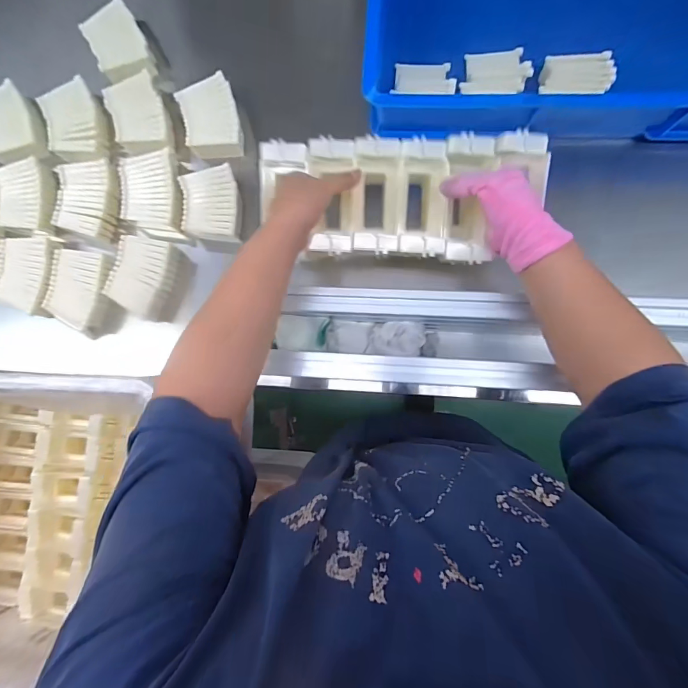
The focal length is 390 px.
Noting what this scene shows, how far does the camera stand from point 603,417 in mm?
303

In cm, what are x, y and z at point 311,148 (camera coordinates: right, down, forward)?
(-3.5, -21.4, 42.9)

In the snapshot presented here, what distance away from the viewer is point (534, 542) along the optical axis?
0.22 metres

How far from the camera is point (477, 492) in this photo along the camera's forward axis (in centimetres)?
26.4

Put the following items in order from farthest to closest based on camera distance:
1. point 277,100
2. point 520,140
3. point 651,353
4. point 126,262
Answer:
point 277,100 → point 126,262 → point 520,140 → point 651,353

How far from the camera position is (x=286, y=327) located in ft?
1.49

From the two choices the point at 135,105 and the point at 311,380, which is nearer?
the point at 135,105

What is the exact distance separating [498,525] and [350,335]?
0.28 meters

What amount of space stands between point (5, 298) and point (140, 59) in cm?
42.3

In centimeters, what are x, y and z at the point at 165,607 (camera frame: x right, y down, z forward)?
(-8.9, 13.1, 19.5)

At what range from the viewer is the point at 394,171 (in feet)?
1.44

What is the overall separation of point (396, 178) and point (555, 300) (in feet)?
0.70

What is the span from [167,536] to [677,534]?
0.27 m

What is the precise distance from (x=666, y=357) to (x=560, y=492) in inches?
5.73

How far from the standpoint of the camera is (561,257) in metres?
0.35

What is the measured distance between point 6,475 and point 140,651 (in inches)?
26.42

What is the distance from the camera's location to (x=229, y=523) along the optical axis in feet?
0.85

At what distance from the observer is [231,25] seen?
179.8cm

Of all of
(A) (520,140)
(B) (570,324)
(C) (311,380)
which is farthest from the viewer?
(C) (311,380)

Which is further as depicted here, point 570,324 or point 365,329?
point 365,329

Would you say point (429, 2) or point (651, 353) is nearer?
point (651, 353)

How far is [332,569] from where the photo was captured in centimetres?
22.5

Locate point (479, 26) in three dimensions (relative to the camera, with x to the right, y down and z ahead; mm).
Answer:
(215, -506, 625)
